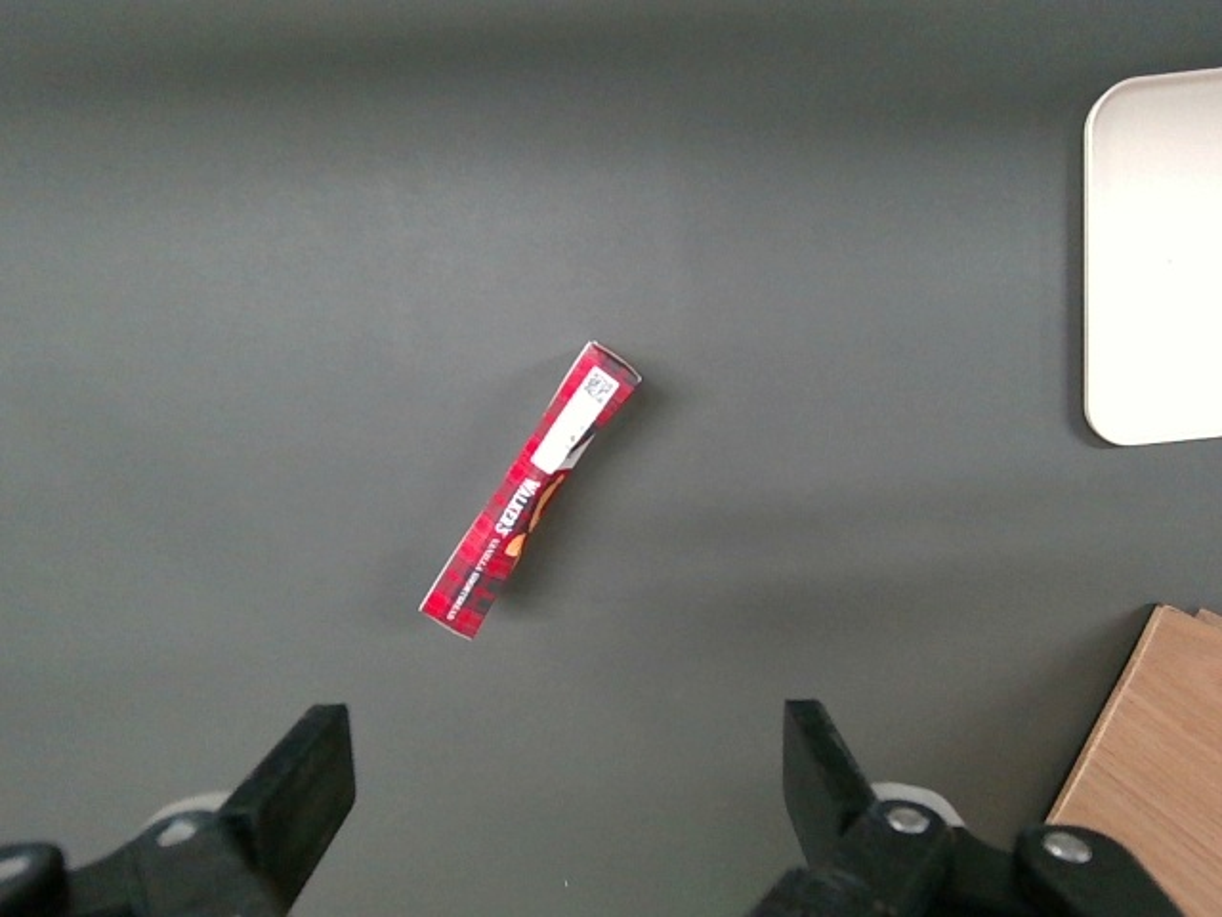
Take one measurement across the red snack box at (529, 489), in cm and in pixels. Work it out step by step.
Actual size ≈ 22.1 cm
Opposite edges: (441, 626), (618, 355)
Size in pixels = √((618 − 441)² + (626 − 355)²) = 324 px
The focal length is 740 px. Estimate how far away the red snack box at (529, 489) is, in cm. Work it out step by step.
Distance = focal length × actual size / size in pixels = 740 × 22.1 / 324 = 50.5 cm
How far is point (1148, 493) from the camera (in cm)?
57.5
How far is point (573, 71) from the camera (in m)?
0.517
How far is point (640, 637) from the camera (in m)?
0.590
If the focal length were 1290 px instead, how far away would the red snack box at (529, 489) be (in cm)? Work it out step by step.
Distance = focal length × actual size / size in pixels = 1290 × 22.1 / 324 = 88.0 cm
